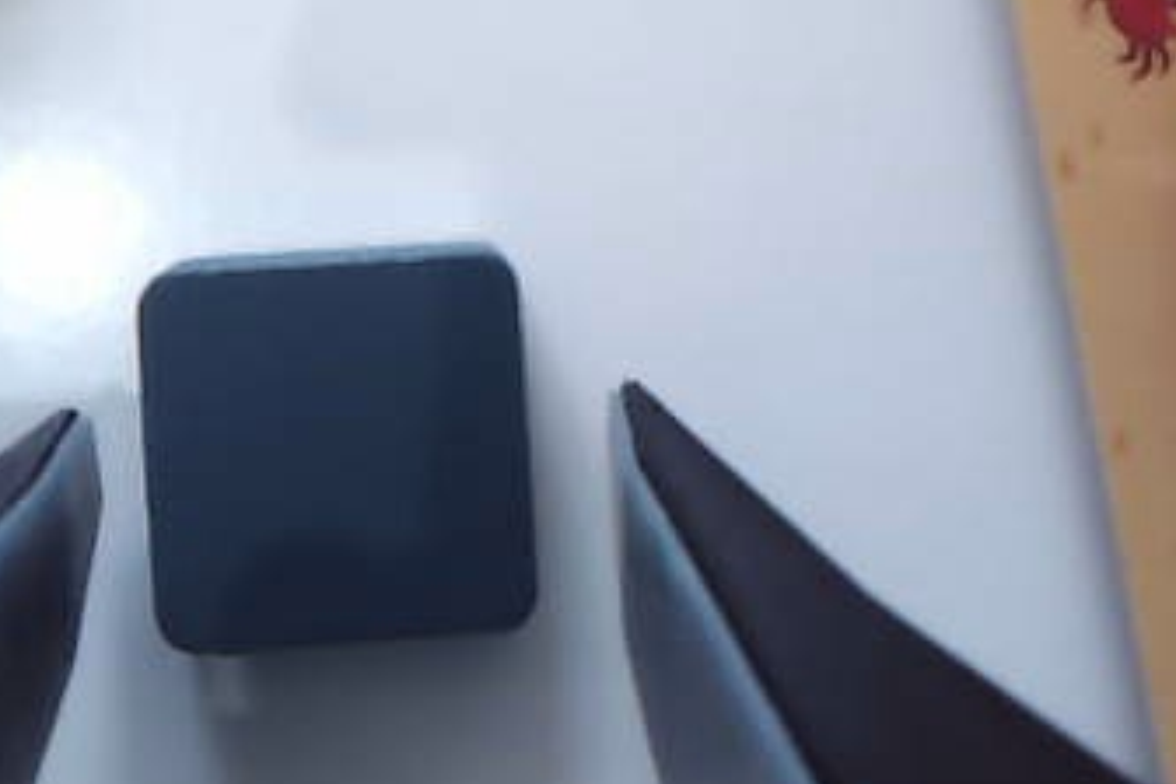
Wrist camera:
1. Does a 0.05 m opening suffice to grasp the flat navy cube across its width? Return a boolean.
true
2. How far is the flat navy cube from me, looking through this camera? Answer in a sentence.
The flat navy cube sits about 0.144 m away.
